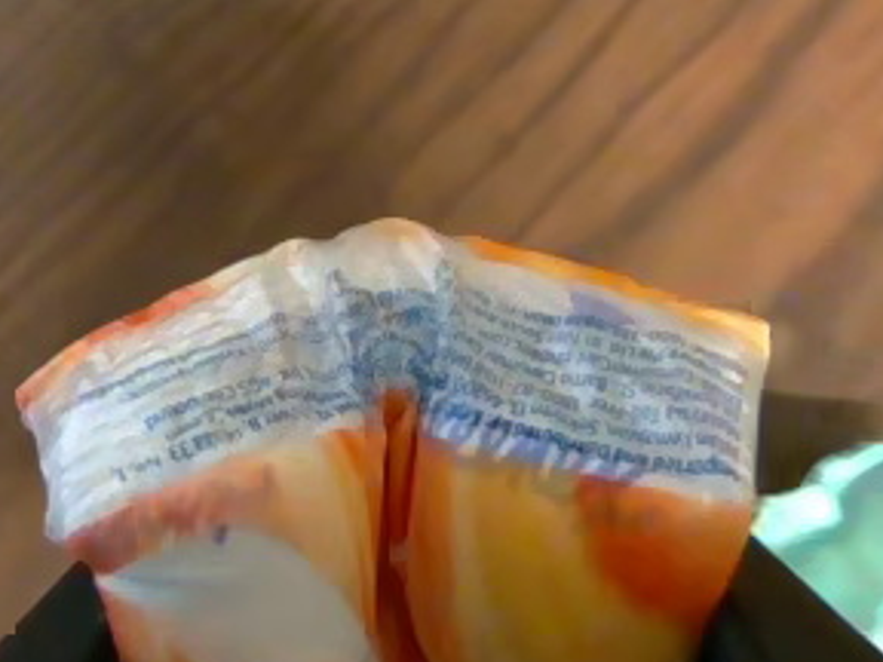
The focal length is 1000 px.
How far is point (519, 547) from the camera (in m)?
0.07
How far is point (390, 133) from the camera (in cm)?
19.2
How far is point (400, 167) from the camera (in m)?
0.19
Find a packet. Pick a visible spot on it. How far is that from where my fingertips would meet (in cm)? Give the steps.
Where the fingertips would meet: pixel (396, 566), depth ≈ 9.5 cm
Packet: pixel (397, 448), depth ≈ 6.9 cm
Ahead = object depth − fingertip depth = 6.9 − 9.5 = -2.6 cm
Right of the fingertips ≈ 0.0 cm
Down from the fingertips ≈ -1.8 cm
Total distance = √(ahead² + right² + down²) = √((-2.6)² + 0.0² + (-1.8)²) = 3.2 cm
